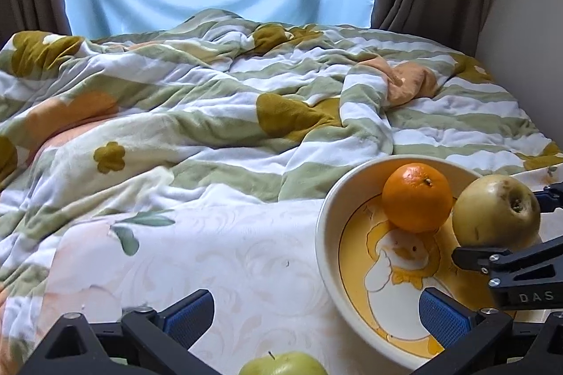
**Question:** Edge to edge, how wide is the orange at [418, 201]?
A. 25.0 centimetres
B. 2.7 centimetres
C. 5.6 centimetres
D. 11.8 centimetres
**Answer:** C. 5.6 centimetres

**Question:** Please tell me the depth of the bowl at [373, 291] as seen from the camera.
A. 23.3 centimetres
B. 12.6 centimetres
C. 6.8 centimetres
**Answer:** A. 23.3 centimetres

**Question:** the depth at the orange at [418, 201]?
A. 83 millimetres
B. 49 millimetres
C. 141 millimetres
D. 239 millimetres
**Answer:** D. 239 millimetres

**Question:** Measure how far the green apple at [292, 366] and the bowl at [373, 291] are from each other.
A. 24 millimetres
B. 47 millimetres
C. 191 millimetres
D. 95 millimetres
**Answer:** D. 95 millimetres

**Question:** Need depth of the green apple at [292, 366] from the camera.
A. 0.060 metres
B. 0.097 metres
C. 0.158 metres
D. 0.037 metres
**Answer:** C. 0.158 metres

